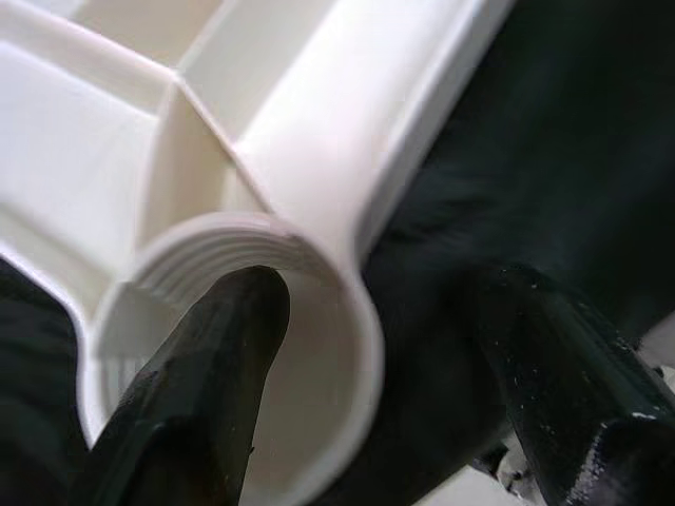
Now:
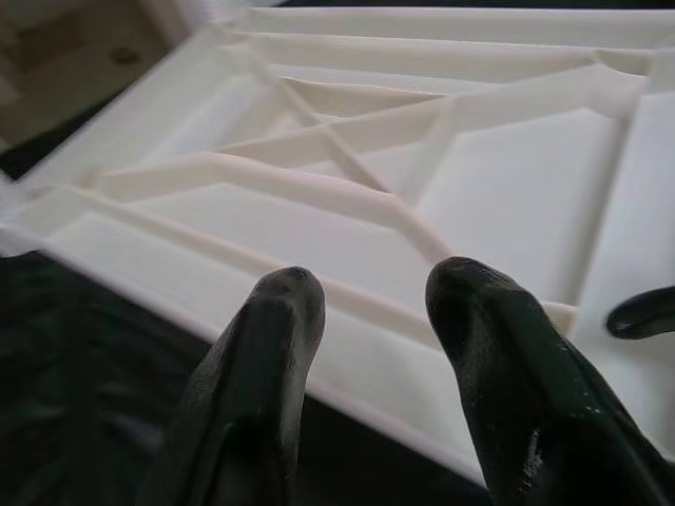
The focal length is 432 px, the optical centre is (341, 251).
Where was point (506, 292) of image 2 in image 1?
on the gripper
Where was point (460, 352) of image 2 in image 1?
on the gripper
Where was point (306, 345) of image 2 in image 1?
on the gripper
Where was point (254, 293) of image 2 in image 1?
on the gripper
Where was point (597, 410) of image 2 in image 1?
on the gripper
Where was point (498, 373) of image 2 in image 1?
on the gripper
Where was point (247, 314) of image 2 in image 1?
on the gripper
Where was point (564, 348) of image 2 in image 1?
on the gripper
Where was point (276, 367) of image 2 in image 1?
on the gripper
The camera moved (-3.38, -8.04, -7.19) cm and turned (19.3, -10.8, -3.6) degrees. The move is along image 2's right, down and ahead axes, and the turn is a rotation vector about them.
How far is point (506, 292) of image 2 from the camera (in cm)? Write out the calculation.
In image 1: it moves with the camera, so can't triangulate
Depth ≈ 7.5 cm
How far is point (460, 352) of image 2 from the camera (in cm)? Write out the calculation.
In image 1: it moves with the camera, so can't triangulate
Depth ≈ 8.6 cm
